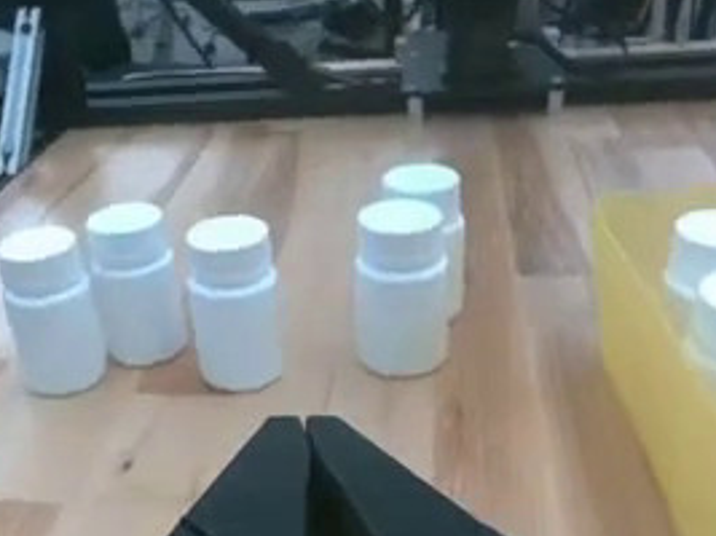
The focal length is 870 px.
I'd like the distance from the camera to pixel (435, 293).
=> Depth: 37.8 cm.
What's the camera depth reading for pixel (711, 151)?
=> About 62.3 cm from the camera.
Depth reading at pixel (473, 116)?
=> It's roughly 71.8 cm from the lens.
Please report the distance between the lens and pixel (333, 534).
=> Maybe 8.5 cm.
